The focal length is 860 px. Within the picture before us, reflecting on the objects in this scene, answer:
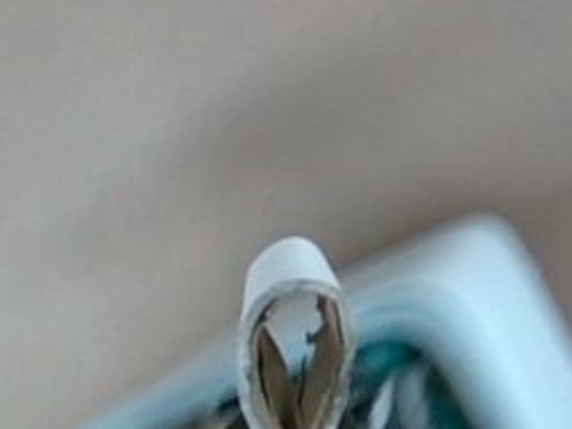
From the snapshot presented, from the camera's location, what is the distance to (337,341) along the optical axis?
5.63 inches

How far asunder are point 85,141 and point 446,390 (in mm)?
217

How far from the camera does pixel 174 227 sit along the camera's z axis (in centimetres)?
38.1

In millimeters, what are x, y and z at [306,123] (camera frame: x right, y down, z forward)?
(9, -37, 350)

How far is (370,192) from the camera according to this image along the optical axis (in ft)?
1.14

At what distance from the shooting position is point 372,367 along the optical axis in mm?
241

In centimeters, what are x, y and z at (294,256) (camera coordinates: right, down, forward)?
(0.2, 0.7, 15.9)

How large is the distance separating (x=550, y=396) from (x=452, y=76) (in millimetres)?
122

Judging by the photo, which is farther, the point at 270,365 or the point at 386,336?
the point at 386,336

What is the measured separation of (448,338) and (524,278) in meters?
0.11

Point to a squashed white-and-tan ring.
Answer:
[297,358]

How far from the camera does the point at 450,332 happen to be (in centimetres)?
22.7

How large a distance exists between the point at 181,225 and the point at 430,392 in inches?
6.77

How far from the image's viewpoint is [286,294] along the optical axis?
14.6 cm

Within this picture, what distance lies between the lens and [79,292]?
0.41 meters

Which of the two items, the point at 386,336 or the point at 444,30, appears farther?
the point at 444,30

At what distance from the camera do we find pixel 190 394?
0.26 m

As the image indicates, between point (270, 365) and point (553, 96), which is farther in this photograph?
point (553, 96)
